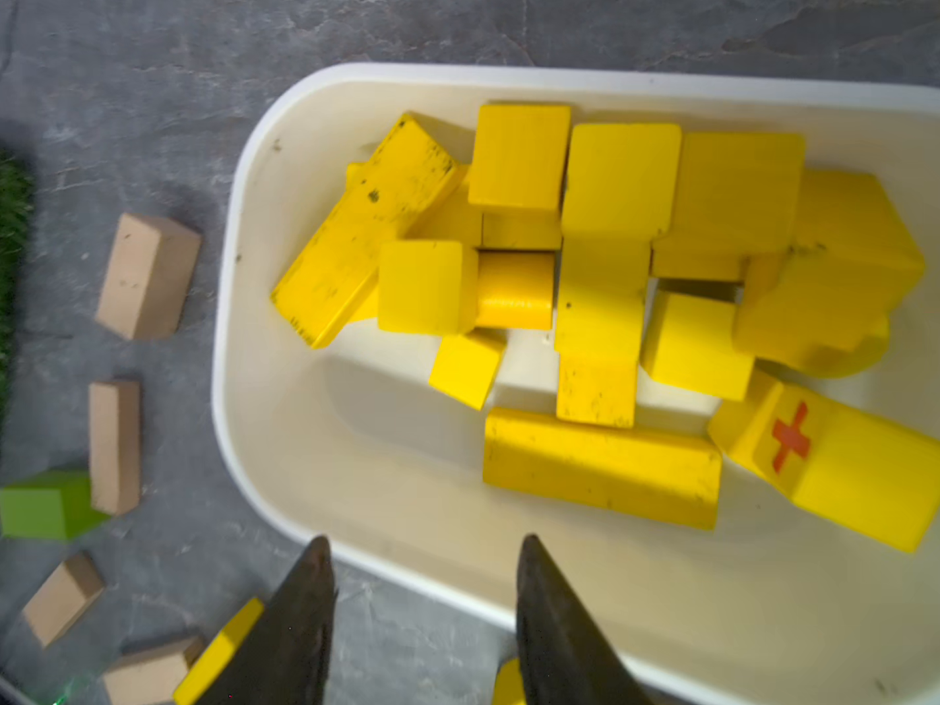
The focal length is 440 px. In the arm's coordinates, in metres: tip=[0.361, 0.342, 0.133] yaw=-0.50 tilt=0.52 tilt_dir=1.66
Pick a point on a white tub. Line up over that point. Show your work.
White tub: at (770, 616)
Spot straight below the gripper: (492, 431)
Offset right in the image ≈ 0.097 m
Offset up in the image ≈ -0.046 m
Image right, in the arm's axes = (cos(yaw), sin(yaw)) = (cos(-0.50), sin(-0.50)) = (0.878, -0.479)
Image up, in the arm's axes = (-sin(yaw), cos(yaw)) = (0.479, 0.878)
Move = offset right × image right + offset up × image up = 0.097 × (0.878, -0.479) + (-0.046) × (0.479, 0.878) = (0.063, -0.087) m
Target = tip + move = (0.361, 0.342) + (0.063, -0.087) = (0.424, 0.255) m
Distance to move = √(0.063² + (-0.087)²) = 0.107 m
Lined up already (within 0.02 m)? 0.107 ≥ 0.02, so no
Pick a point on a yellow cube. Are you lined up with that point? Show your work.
Yellow cube: at (524, 132)
Spot straight below the gripper: (492, 431)
Offset right in the image ≈ 0.016 m
Offset up in the image ≈ 0.101 m
Image right, in the arm's axes = (cos(yaw), sin(yaw)) = (cos(-0.50), sin(-0.50)) = (0.878, -0.479)
Image up, in the arm's axes = (-sin(yaw), cos(yaw)) = (0.479, 0.878)
Move = offset right × image right + offset up × image up = 0.016 × (0.878, -0.479) + 0.101 × (0.479, 0.878) = (0.062, 0.081) m
Target = tip + move = (0.361, 0.342) + (0.062, 0.081) = (0.423, 0.423) m
Distance to move = √(0.062² + 0.081²) = 0.102 m
Lined up (within 0.02 m)? 0.102 ≥ 0.02, so no
